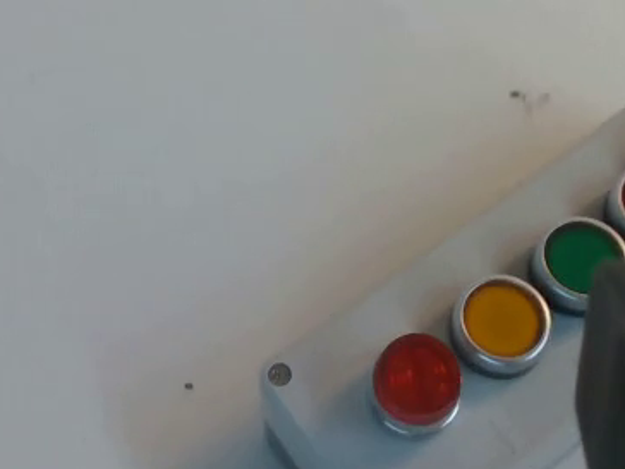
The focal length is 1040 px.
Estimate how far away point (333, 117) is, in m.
0.45
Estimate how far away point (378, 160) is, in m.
0.44
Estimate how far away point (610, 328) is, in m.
0.11
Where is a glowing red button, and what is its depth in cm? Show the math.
Pixel: (418, 373)
Opposite edges: (417, 334), (417, 432)
Span in the image = 432 − 334 = 98 px
Physical span ≈ 2.7 cm
Depth = focal length × physical span ÷ span in the image = 1040 × 2.7 ÷ 98 = 28.7 cm
